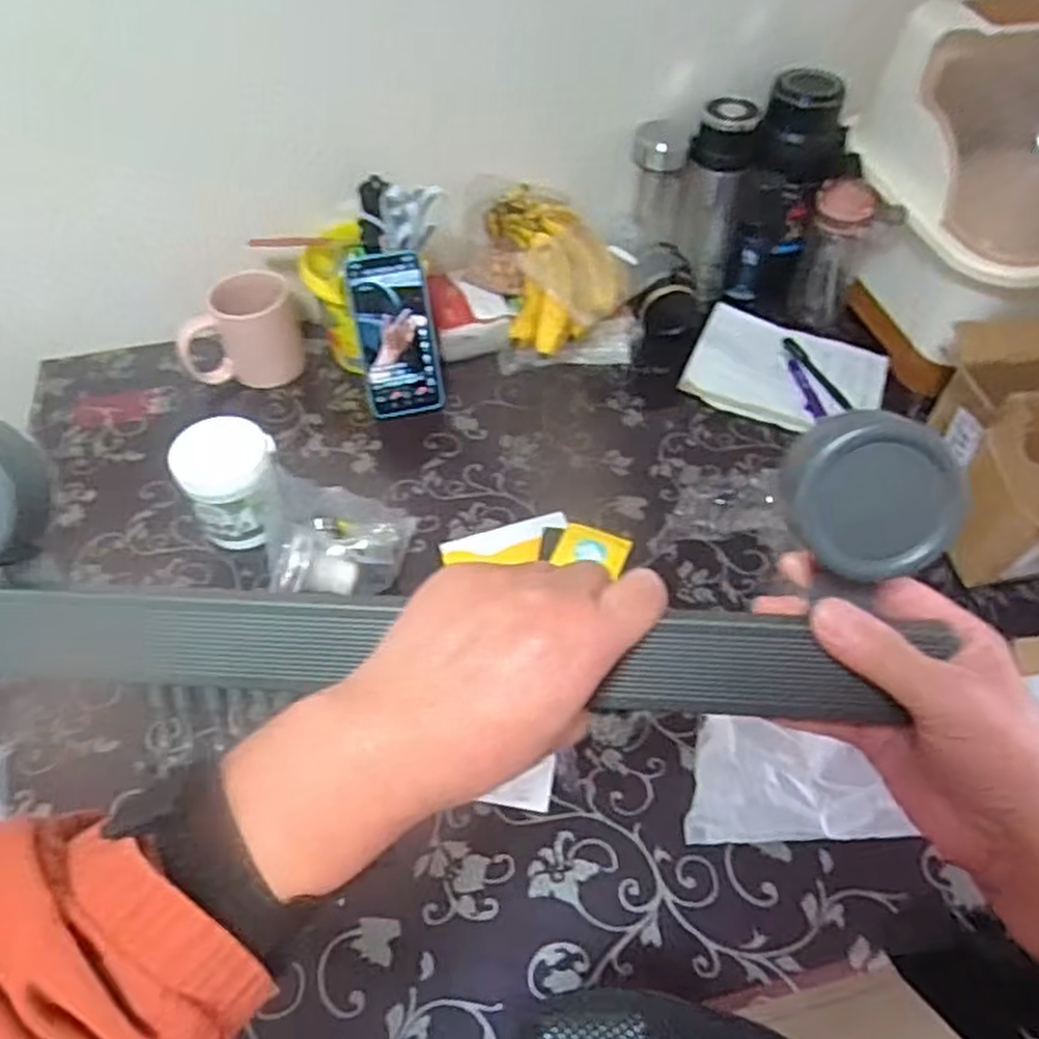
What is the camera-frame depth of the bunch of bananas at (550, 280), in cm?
87.4
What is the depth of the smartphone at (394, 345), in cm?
84.6
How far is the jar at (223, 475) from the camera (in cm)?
74.2
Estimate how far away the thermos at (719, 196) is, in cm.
92.0
